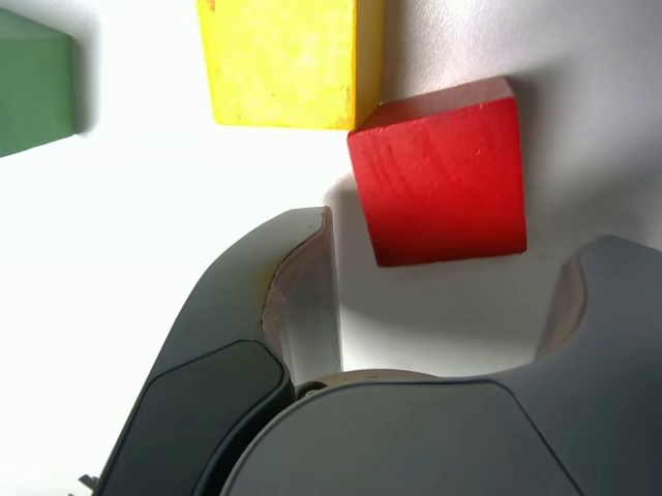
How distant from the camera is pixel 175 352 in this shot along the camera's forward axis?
0.074 meters

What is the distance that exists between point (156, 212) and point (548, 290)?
16.6 cm

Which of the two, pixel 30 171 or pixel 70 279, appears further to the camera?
pixel 70 279

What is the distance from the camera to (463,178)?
0.101 metres

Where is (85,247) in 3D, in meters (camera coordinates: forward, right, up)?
(0.208, -0.126, 0.001)

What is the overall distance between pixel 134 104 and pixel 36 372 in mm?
232

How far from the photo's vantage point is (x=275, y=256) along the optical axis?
0.096m

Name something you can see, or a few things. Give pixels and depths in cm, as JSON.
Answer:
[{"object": "small solid yellow cube", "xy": [283, 61], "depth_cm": 10.0}, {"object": "small solid red cube", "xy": [440, 178], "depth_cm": 10.3}]

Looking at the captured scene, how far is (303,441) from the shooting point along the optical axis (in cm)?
5.5

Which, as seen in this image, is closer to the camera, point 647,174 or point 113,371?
point 647,174

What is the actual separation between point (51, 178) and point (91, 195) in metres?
0.023

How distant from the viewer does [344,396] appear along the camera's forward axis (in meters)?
0.061

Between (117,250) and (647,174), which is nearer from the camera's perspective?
(647,174)

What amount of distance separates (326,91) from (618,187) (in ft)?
0.316

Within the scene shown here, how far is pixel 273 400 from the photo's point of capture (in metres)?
0.064

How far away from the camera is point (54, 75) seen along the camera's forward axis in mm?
152

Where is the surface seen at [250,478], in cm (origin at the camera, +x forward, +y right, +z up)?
(5.2, -1.0, -3.0)

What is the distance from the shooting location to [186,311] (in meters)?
0.084
